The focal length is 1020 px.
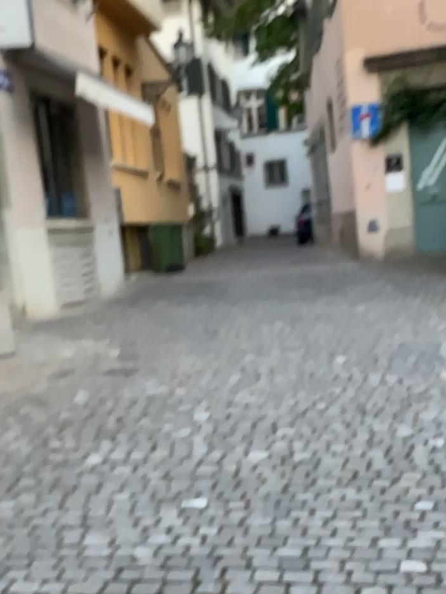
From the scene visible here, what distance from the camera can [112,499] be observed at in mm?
4159

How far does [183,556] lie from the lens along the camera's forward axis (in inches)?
137

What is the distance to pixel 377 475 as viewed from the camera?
4278 millimetres

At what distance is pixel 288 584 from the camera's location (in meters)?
3.18
